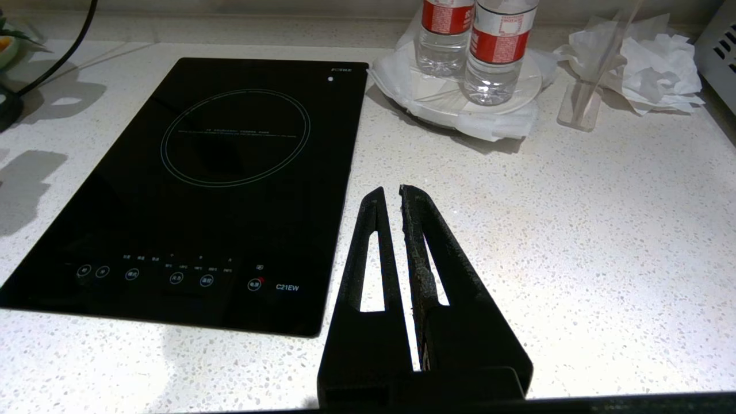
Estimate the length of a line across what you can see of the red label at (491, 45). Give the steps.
True size: about 5.7 cm
Edge pixels: (470, 44), (525, 48)
Size in the image = sqrt((525 - 470)^2 + (48 - 44)^2) = 55 px
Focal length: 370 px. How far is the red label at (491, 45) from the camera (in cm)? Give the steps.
Distance from the camera = focal length * true size / size in the image = 370 * 5.7 / 55 = 38.3 cm
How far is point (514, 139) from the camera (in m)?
0.45
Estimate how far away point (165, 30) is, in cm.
60.4
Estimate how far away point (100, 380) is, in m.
0.29
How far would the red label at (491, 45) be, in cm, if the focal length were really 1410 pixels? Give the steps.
Distance from the camera = focal length * true size / size in the image = 1410 * 5.7 / 55 = 146.1 cm
